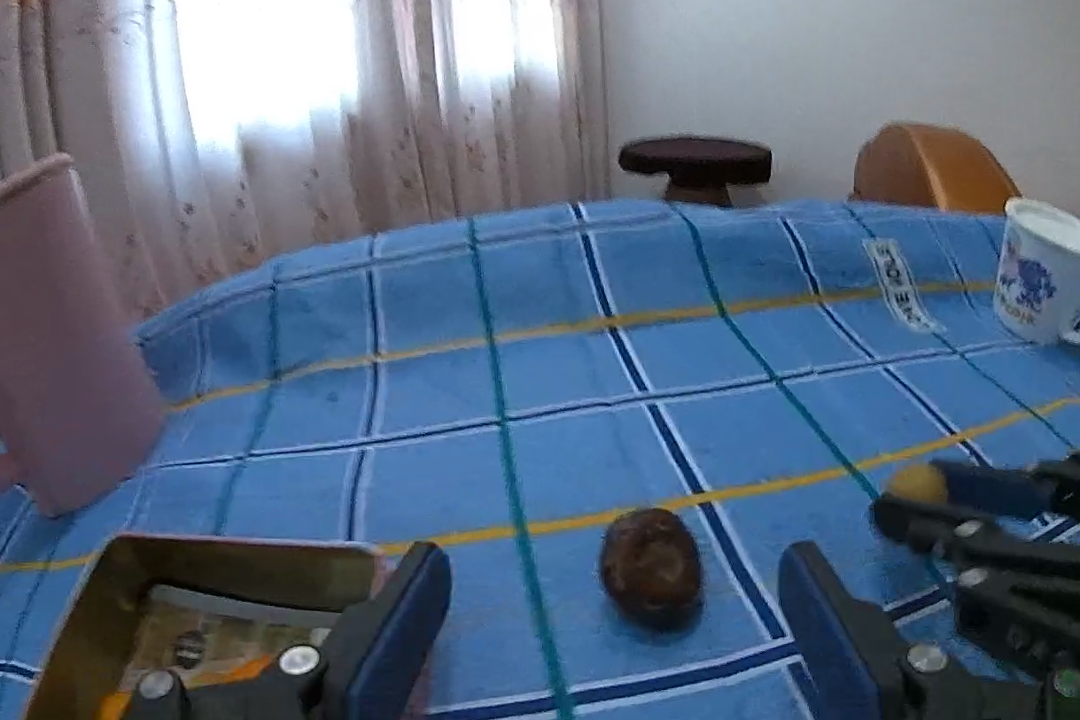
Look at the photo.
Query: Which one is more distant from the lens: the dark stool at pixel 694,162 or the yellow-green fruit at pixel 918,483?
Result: dark stool
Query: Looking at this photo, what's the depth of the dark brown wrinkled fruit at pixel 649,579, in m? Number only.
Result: 0.170
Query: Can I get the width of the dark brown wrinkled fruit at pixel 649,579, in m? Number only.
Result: 0.035
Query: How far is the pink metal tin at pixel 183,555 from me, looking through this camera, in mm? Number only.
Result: 161
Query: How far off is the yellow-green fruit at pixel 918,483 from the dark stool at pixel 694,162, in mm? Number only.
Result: 1902
